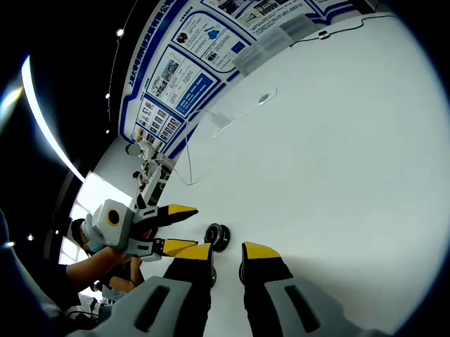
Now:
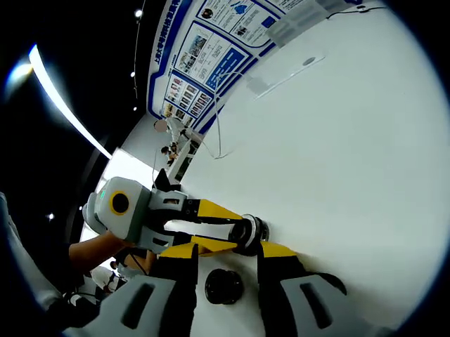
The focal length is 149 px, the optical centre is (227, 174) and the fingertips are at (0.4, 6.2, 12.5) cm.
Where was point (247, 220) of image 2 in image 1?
[215, 227]
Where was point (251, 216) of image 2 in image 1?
[217, 225]
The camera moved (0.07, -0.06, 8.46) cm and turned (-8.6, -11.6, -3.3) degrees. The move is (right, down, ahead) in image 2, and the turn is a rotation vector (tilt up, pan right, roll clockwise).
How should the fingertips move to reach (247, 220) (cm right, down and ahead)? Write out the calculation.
In image 1: (215, 227)
Lens distortion: too large to triangulate
Estimated depth ≈ 13.7 cm
Right of the camera ≈ 1.9 cm
Down from the camera ≈ 4.4 cm
From the fingertips = (right, down, depth) - fingertips = (1.9, 4.4, 13.7) - (0.4, 6.2, 12.5) = (1.5, -1.8, 1.2) cm
Would closing now pinch that exact spot? maybe
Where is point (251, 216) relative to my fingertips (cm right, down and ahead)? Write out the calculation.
In image 1: (217, 225)
Lens distortion: too large to triangulate
Estimated depth ≈ 13.7 cm
Right of the camera = (x - centre x) × depth / focal length = (251 - 227) × 13.7 / 149 = 2.2 cm
Down from the camera = (y - centre y) × depth / focal length = (216 - 174) × 13.7 / 149 = 3.9 cm
From the fingertips = (right, down, depth) - fingertips = (2.2, 3.9, 13.7) - (0.4, 6.2, 12.5) = (1.8, -2.3, 1.2) cm
Would closing now pinch that exact spot? no
